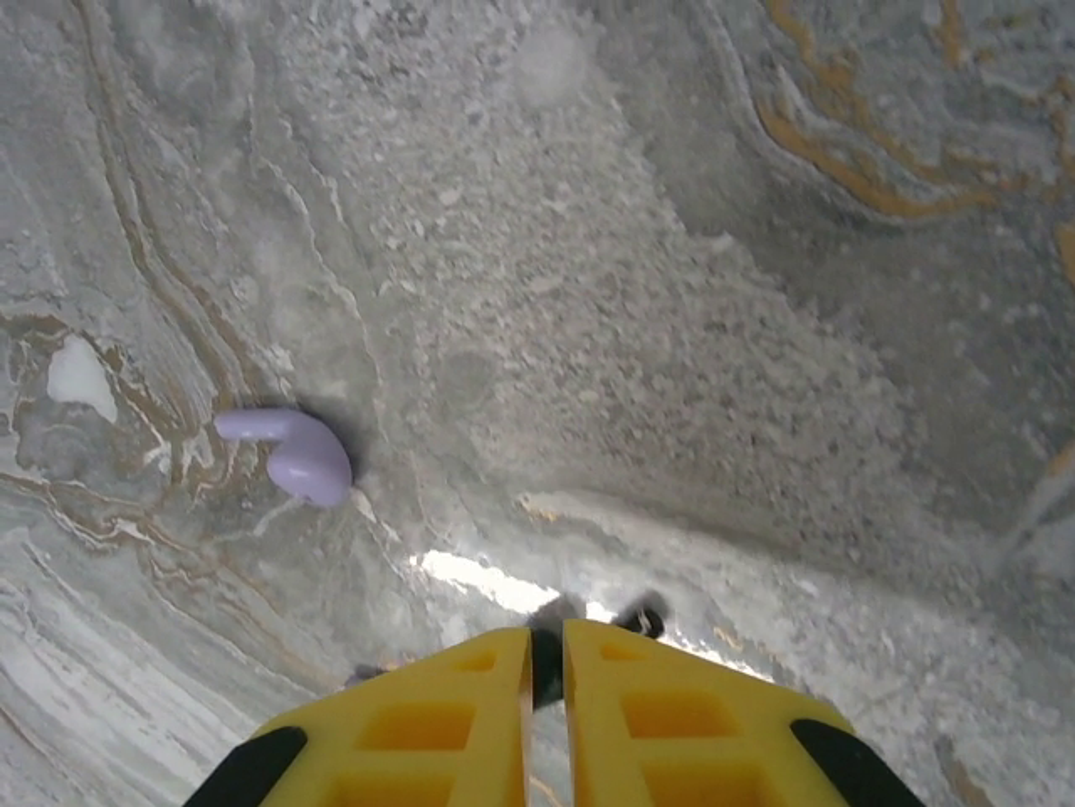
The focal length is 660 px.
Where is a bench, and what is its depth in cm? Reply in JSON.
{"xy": [756, 337], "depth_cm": 10.4}
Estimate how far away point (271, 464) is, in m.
0.12
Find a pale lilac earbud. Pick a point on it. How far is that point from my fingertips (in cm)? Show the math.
Where the fingertips would meet: pixel (547, 652), depth: about 9.3 cm
Pale lilac earbud: pixel (286, 451), depth: about 12.3 cm
Forward = object depth - fingertip depth = 12.3 - 9.3 = 3.0 cm
Right of the fingertips: about -4.9 cm
Down from the fingertips: about -2.7 cm
Straight-line distance = sqrt(forward^2 + right^2 + down^2) = sqrt(3.0^2 + (-4.9)^2 + (-2.7)^2) = 6.3 cm
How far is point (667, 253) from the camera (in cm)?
10.5
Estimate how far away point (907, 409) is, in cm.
9.9
